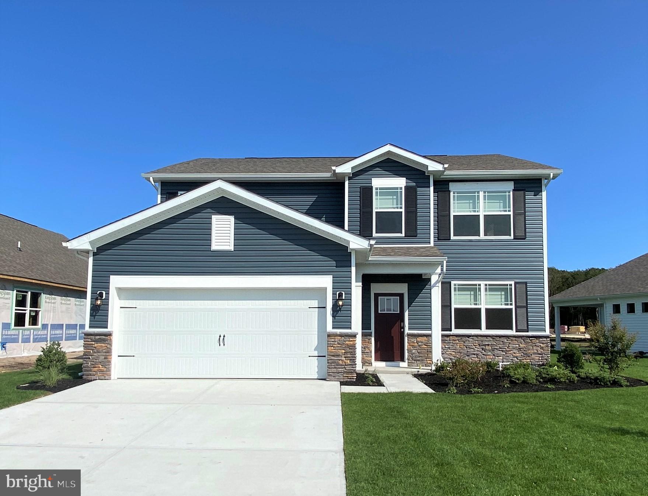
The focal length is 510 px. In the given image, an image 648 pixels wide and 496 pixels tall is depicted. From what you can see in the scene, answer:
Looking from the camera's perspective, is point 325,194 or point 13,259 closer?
point 325,194

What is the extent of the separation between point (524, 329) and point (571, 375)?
10.6 feet

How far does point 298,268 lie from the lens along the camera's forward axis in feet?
37.1

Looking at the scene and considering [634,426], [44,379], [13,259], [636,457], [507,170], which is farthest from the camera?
[13,259]

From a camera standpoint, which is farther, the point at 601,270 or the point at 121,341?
the point at 601,270

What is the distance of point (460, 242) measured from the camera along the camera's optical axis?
15.0m

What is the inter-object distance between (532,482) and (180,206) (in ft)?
29.2

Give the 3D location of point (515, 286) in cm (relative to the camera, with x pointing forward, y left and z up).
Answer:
(1481, -560, -112)

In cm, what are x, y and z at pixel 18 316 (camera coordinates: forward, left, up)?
(1820, 1097, -245)

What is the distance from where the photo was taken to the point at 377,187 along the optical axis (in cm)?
1479

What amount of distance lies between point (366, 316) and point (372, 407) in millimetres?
5950

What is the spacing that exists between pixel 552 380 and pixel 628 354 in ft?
14.3

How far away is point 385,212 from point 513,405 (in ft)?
23.7

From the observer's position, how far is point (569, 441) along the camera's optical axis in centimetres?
653

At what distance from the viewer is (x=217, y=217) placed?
1148cm

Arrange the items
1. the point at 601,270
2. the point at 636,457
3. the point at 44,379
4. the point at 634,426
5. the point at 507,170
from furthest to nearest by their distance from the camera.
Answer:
the point at 601,270 → the point at 507,170 → the point at 44,379 → the point at 634,426 → the point at 636,457

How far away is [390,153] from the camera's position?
14.7 metres

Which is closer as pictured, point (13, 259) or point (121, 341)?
point (121, 341)

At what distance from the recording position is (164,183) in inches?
623

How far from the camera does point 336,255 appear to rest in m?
11.3

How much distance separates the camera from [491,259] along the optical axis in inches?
587

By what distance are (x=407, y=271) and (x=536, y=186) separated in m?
5.06

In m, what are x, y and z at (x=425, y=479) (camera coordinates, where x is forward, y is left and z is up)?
(5.14, -1.04, -2.36)
